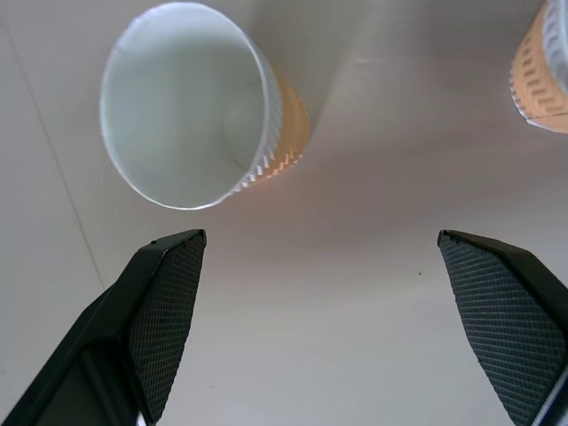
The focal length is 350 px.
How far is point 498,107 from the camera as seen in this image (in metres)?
0.166

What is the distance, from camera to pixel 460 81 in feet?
0.554

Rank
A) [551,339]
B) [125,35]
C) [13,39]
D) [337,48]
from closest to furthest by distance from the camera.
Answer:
[551,339]
[125,35]
[337,48]
[13,39]

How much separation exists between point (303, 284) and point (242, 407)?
0.106 meters

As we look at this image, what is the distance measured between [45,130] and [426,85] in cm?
26.7

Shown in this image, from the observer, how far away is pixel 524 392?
0.068 meters

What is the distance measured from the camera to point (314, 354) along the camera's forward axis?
8.55 inches

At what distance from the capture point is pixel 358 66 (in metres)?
0.184

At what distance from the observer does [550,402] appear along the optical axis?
6.3cm

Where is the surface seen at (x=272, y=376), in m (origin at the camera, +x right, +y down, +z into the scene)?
(-0.008, 0.107, 0.230)

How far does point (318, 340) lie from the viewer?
214 mm

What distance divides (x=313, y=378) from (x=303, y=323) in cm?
3.7

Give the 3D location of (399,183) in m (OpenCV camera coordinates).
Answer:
(0.061, -0.017, 0.186)

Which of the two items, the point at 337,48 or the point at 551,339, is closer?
the point at 551,339

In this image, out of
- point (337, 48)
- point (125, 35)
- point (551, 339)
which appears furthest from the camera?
point (337, 48)

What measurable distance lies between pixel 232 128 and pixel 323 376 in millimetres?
161

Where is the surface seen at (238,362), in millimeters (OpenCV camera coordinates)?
(-31, 101, 236)

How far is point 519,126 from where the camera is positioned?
0.164m

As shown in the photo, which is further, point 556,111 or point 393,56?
point 393,56

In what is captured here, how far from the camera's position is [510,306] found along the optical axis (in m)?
0.072

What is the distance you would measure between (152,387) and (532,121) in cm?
18.1

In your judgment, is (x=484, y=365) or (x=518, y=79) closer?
(x=484, y=365)

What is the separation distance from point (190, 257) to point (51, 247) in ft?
0.828
